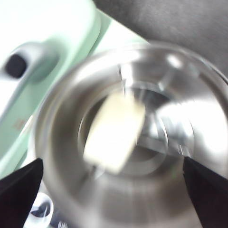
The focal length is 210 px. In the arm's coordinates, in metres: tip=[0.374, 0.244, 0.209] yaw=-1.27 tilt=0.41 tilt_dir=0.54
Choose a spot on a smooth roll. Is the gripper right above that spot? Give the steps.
Smooth roll: at (114, 131)
Spot straight below the gripper: (119, 151)
Gap right in the image ≈ -0.005 m
Gap up in the image ≈ 0.017 m
Image right, in the arm's axes = (cos(yaw), sin(yaw)) = (cos(-1.27), sin(-1.27)) = (0.296, -0.955)
Image up, in the arm's axes = (-sin(yaw), cos(yaw)) = (0.955, 0.296)
Move = gap right × image right + gap up × image up = -0.005 × (0.296, -0.955) + 0.017 × (0.955, 0.296) = (0.015, 0.010) m
Target = tip + move = (0.374, 0.244) + (0.015, 0.010) = (0.389, 0.254) m
Length of the move = √(0.015² + 0.010²) = 0.018 m
Lined up (within 0.02 m)? 0.018 < 0.02, so yes
